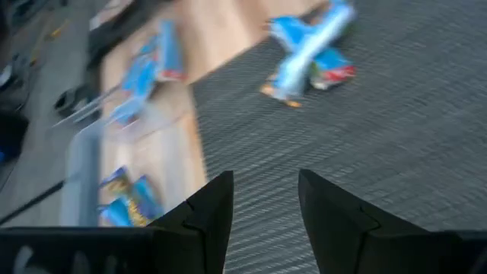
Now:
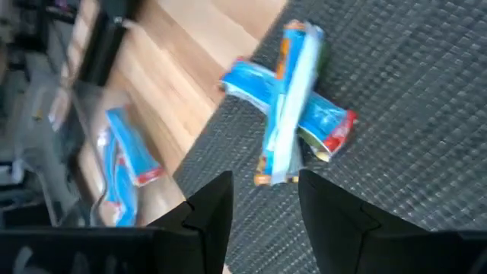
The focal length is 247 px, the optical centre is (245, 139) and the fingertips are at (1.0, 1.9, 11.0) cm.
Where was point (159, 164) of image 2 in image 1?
[183, 71]
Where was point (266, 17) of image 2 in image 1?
out of view
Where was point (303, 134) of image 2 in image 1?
[313, 67]
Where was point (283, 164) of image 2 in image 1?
[289, 85]
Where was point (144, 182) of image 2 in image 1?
[167, 76]
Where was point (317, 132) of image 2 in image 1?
[325, 66]
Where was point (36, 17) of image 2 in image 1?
out of view
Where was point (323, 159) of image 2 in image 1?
[321, 88]
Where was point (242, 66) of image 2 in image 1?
[287, 20]
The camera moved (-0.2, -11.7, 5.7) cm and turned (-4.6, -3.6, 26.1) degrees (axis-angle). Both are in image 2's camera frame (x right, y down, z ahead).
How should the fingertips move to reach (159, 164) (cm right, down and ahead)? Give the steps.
Same point in image 1: (183, 71)
Lens distortion: small
Without the rotation = (183, 71) rotated by (4.6, 3.6, -26.1) degrees = (170, 82)
Disparity in y = 82 − 164 = -82 px
Pixels from centre = 82 − 139 = -57 px
Depth = (focal length × move down − pixels from centre × move ahead) / disparity = (247 × (-11.7) − (-57) × 5.7) / (-82) = (-2889.9 − (-324.9)) / (-82) = -2565 / (-82) = 31.3 cm
Right of the camera = (x − centre x) × depth / focal length = (159 − 245) × 31.3 / 247 = -10.9 cm
Down from the camera = (y − centre y) × depth / focal length = (164 − 139) × 31.3 / 247 = 3.2 cm
Offset = (right, down, depth) − fingertips = (-10.9, 3.2, 31.3) − (1.0, 1.9, 11.0) = (-11.9, 1.3, 20.3) cm
Would closing now pinch that exact spot? no
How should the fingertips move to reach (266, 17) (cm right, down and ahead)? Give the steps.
Same point in image 1: out of view, so can't triangulate
Estimated depth ≈ 22.6 cm
Right of the camera ≈ 2.0 cm
Down from the camera ≈ -11.3 cm
Offset = (right, down, depth) − fingertips = (2.0, -11.3, 22.6) − (1.0, 1.9, 11.0) = (1.0, -13.2, 11.6) cm
Would closing now pinch that exact spot? no
